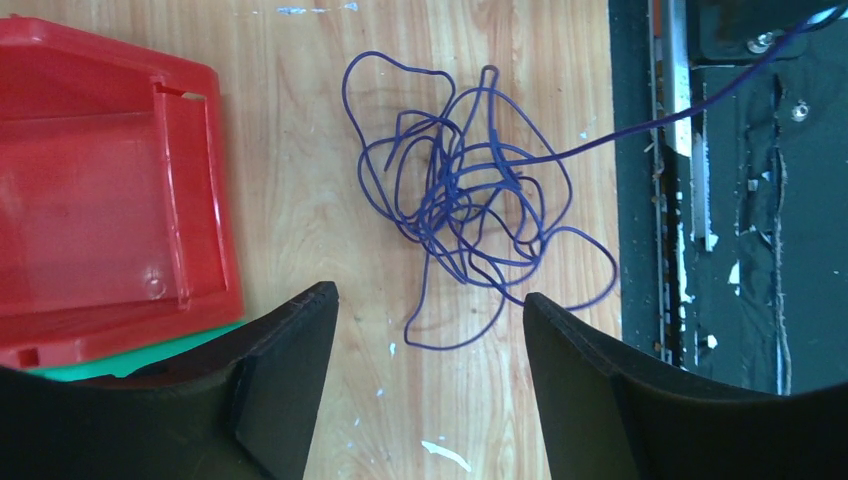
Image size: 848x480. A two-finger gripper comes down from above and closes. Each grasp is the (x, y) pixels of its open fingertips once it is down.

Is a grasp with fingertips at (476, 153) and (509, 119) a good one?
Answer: No

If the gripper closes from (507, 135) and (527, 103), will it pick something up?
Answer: Yes

